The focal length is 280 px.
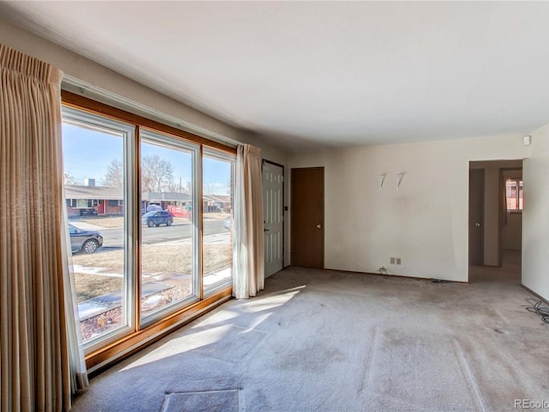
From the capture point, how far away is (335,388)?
2.08m

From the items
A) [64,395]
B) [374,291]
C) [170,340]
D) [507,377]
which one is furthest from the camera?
[374,291]

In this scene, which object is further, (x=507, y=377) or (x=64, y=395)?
(x=507, y=377)

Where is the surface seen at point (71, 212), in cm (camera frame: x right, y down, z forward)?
(-155, 5, 211)

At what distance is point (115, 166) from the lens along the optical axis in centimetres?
246

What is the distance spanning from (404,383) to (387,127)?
318 cm

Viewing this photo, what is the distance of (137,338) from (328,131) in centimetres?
355

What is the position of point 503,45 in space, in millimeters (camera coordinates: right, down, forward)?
(1523, -1071, 1933)

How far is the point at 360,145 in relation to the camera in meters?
5.35

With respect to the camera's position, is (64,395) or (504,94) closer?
(64,395)

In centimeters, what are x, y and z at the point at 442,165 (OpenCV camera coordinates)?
(290, -70, 499)

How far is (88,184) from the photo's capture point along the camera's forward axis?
2240 millimetres

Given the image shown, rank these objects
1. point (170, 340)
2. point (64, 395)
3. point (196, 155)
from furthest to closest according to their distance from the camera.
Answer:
point (196, 155)
point (170, 340)
point (64, 395)

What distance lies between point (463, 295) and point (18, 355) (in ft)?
16.3

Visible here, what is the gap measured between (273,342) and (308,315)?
2.58ft

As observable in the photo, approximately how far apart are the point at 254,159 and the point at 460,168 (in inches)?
138

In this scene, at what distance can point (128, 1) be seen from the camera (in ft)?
4.88

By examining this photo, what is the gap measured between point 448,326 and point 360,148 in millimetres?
3422

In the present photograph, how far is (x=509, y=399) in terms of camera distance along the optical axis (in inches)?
77.9

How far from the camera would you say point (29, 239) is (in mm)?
1648

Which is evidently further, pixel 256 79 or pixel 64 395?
pixel 256 79

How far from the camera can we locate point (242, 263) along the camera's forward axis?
4000 millimetres

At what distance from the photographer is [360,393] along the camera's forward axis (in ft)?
6.68
